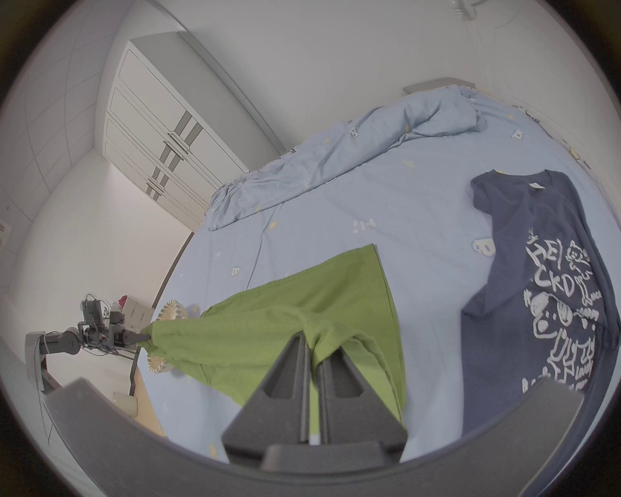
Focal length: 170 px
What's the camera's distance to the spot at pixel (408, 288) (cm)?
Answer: 22.3cm
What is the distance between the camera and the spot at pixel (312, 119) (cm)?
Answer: 119.9cm
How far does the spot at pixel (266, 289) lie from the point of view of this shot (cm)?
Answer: 37.7cm
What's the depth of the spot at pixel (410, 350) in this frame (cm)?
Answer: 17.6cm
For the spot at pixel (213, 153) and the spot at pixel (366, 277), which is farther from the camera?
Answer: The spot at pixel (213, 153)
